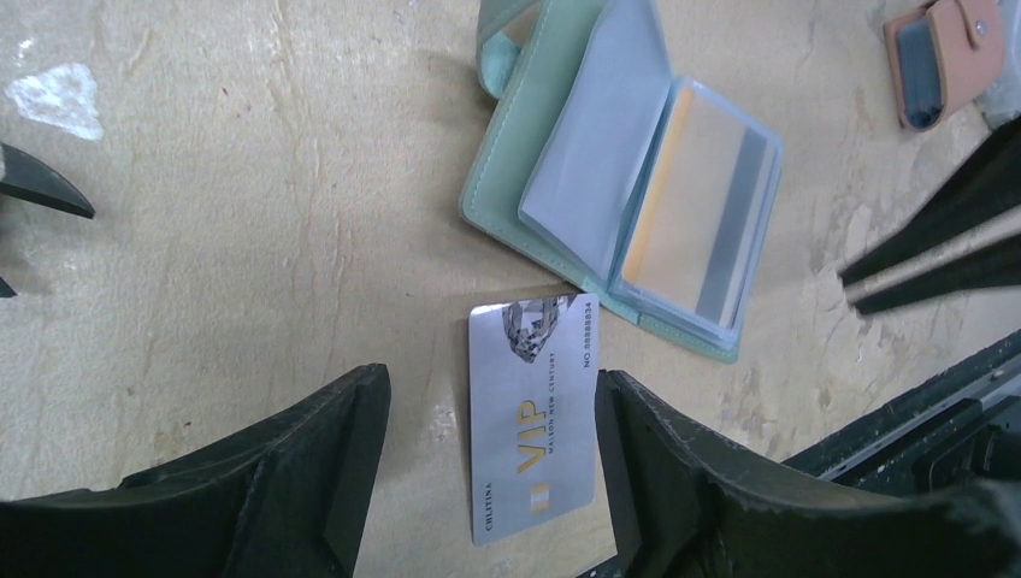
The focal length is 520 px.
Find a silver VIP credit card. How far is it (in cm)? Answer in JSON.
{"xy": [533, 337], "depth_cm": 18.4}
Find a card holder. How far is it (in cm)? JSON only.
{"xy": [944, 39], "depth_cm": 31.7}
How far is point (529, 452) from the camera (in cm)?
19.2
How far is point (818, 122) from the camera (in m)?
0.29
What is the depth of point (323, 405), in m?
0.11
